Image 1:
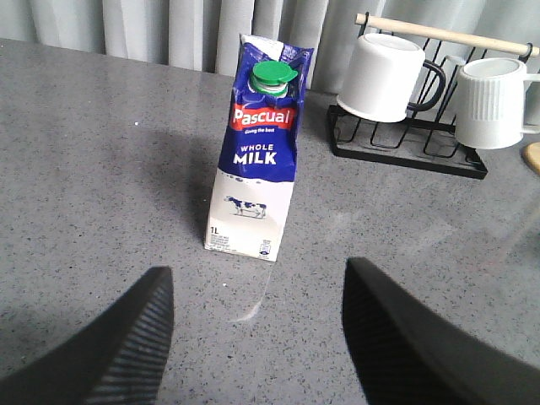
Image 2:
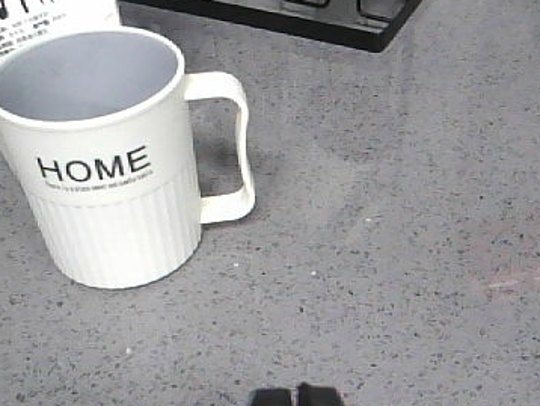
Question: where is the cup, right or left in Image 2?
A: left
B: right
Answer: A

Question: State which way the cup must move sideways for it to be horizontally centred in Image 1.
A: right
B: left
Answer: B

